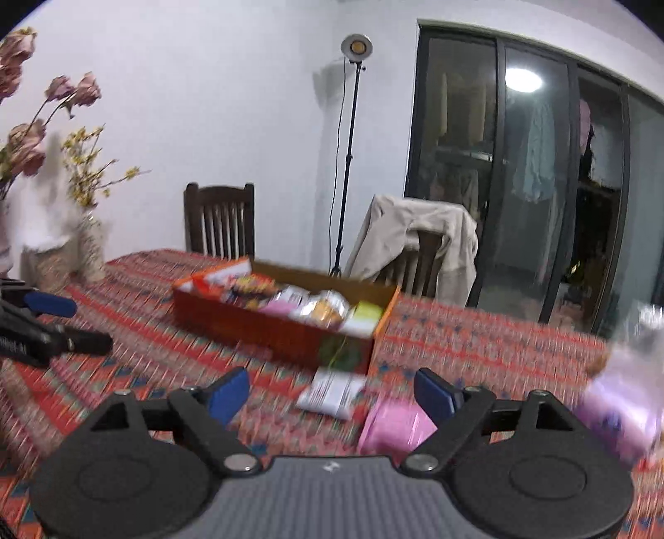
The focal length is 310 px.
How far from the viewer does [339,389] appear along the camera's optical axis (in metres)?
0.334

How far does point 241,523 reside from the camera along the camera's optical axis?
0.039 metres

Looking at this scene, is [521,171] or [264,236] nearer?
[264,236]

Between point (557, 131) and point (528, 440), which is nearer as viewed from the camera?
point (528, 440)

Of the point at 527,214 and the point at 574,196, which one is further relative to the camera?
the point at 527,214

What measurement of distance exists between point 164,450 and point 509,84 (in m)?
2.489

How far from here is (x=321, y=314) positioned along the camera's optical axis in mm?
465

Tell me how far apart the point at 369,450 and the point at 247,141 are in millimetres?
1343

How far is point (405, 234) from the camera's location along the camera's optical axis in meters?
1.286

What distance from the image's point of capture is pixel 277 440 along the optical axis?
0.888 ft

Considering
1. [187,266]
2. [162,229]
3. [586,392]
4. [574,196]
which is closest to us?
[586,392]

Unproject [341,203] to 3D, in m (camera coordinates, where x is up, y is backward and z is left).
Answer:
(0.640, -1.982, -0.056)

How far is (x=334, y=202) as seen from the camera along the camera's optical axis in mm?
2004

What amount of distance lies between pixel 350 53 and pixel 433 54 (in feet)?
2.418

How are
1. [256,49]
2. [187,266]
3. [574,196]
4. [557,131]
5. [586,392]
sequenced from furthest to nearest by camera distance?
1. [557,131]
2. [574,196]
3. [256,49]
4. [187,266]
5. [586,392]

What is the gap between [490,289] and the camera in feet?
7.235

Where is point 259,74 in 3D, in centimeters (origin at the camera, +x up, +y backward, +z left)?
(104.8, -112.3, 34.1)

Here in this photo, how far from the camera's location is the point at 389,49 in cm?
153.6

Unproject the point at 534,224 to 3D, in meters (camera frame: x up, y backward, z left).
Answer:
(0.598, -2.030, -1.607)

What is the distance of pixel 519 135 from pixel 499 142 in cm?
49.8

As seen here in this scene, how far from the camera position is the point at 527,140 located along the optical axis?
1.808m

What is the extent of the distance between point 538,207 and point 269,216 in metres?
2.028

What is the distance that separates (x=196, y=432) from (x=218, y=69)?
1319mm
